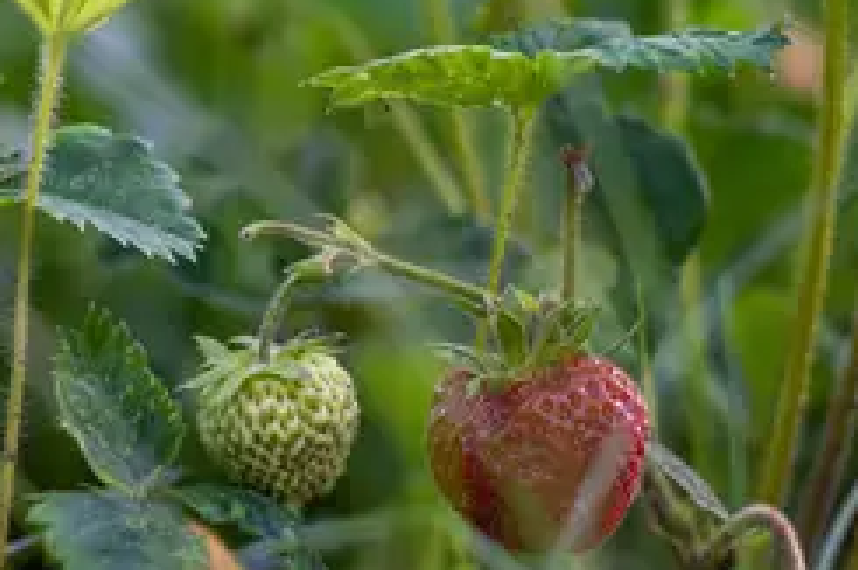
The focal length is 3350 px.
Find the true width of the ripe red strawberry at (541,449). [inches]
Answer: 1.0 in or so.
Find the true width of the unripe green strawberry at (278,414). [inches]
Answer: 0.7 in or so.
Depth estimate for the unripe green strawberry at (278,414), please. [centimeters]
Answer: Its depth is about 37.5 cm.
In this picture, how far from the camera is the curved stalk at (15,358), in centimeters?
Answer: Approximately 38.1 cm.
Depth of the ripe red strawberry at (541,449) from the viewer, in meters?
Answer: The ripe red strawberry at (541,449) sits about 0.371 m away.
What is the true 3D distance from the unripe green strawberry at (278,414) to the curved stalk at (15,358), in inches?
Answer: Roughly 1.2 in.
